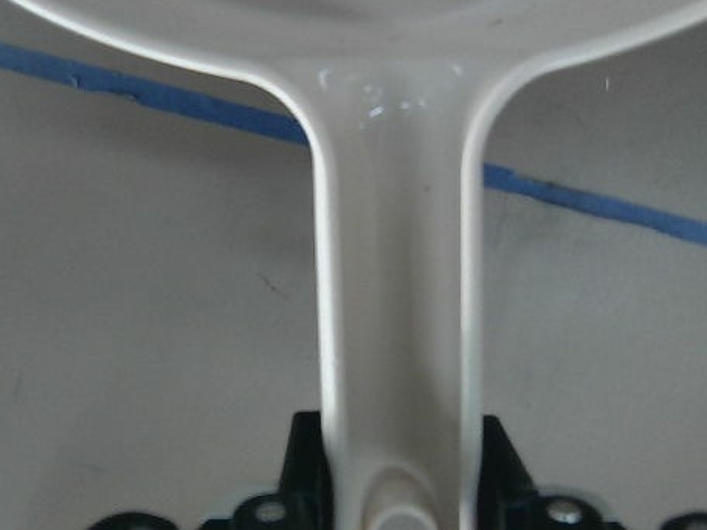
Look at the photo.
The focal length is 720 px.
Looking through the camera, the spot at [541, 16] is about 0.155 m away.
In camera coordinates, the spot at [501, 523] has a depth of 0.119 m.
Along the camera's viewing axis, the spot at [129, 434] is 0.316 m out.
Going straight from the spot at [541, 16] to the spot at [538, 209] covers 0.146 m.
As the crow flies, the spot at [234, 41] to the spot at [129, 434] is 0.220 m.
Looking through the camera, the spot at [76, 459] is about 0.320 m away.
The depth of the spot at [535, 426] is 0.325 m.
The distance of the spot at [535, 426] from the spot at [501, 523] is about 0.217 m.
